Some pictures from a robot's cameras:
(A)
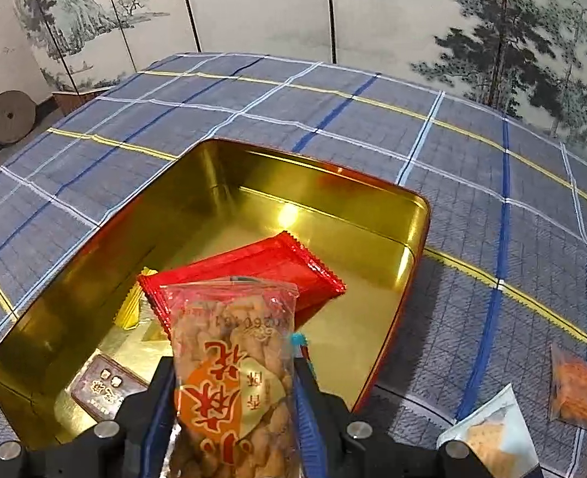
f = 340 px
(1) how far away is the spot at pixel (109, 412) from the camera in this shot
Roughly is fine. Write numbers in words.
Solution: thirteen centimetres
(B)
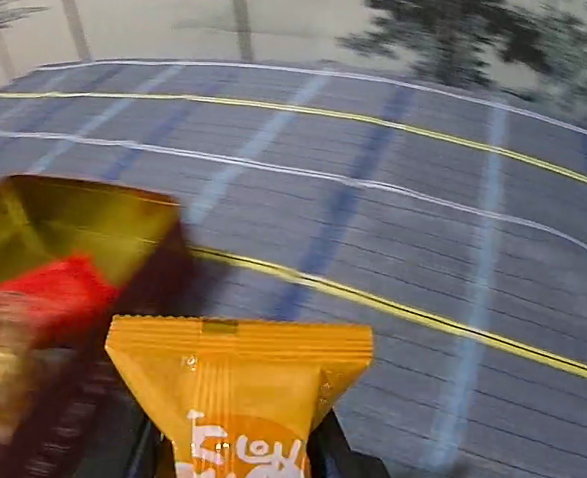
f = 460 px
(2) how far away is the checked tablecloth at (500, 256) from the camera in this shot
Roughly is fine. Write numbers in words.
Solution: twenty-nine centimetres
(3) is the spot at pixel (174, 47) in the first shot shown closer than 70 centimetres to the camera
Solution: no
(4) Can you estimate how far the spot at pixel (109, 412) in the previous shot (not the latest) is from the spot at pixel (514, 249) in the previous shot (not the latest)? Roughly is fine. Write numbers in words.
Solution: thirty-one centimetres
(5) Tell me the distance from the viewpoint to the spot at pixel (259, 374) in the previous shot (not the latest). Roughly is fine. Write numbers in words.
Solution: ten centimetres
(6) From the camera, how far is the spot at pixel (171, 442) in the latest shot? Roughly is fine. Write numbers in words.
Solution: eight centimetres
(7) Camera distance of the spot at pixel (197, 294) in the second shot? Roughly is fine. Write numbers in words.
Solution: twenty-seven centimetres
